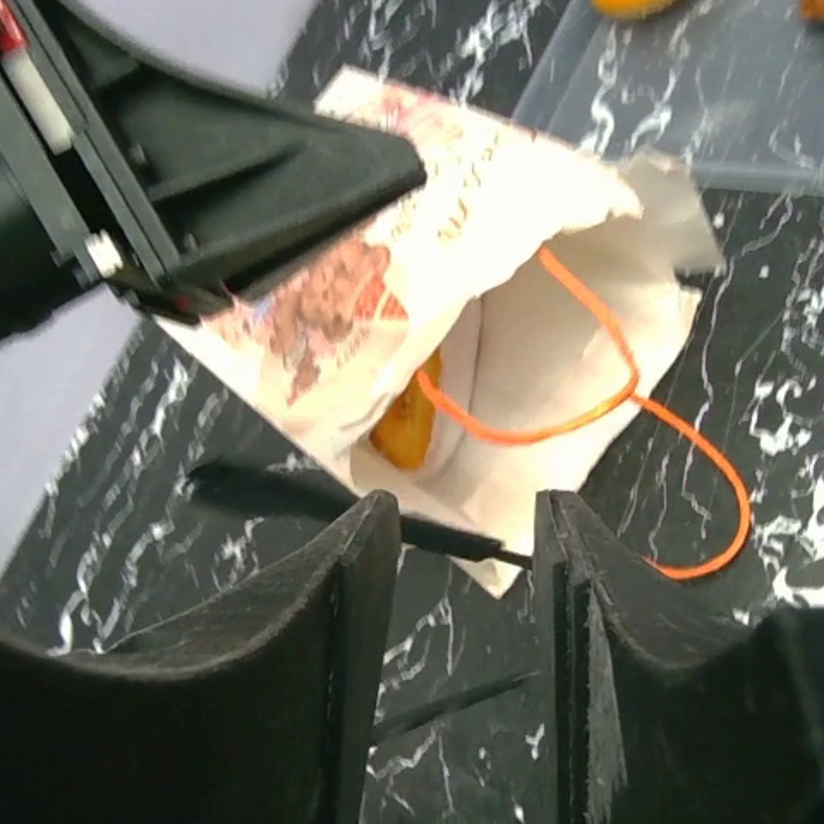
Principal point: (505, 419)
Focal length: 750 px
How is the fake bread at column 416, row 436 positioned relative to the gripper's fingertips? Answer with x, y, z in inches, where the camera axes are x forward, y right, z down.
11.3, -1.7, -0.3
